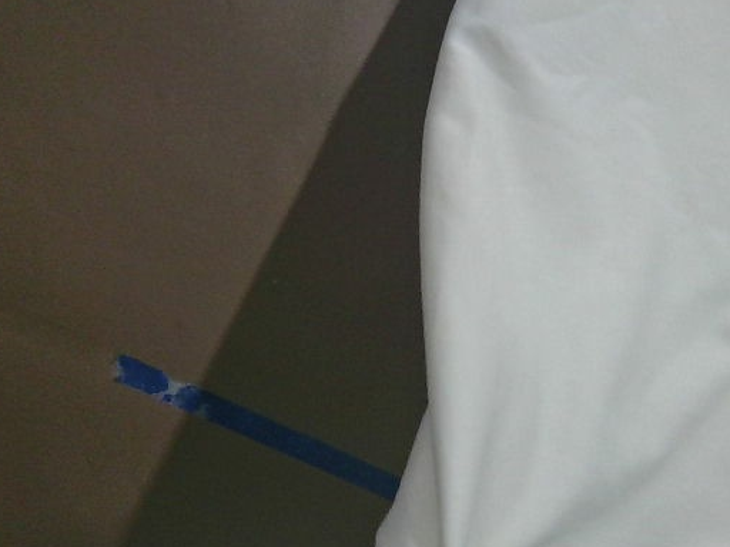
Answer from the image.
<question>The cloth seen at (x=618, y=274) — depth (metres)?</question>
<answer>About 0.220 metres.</answer>
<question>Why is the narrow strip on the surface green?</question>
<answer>It's blue, not green</answer>
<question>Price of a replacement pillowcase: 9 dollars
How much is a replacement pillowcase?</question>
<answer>9 dollars</answer>
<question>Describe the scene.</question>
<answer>White, softly creased fabric fills the right side of the view. To its left is a plain brownish surface, partly in dark shadow, with a worn blue strip that looks like tape running towards the fabric.</answer>
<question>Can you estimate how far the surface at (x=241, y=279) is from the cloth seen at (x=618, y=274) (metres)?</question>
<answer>Just about 0.131 metres.</answer>
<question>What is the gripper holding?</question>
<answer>Can't tell; no gripper is visible</answer>
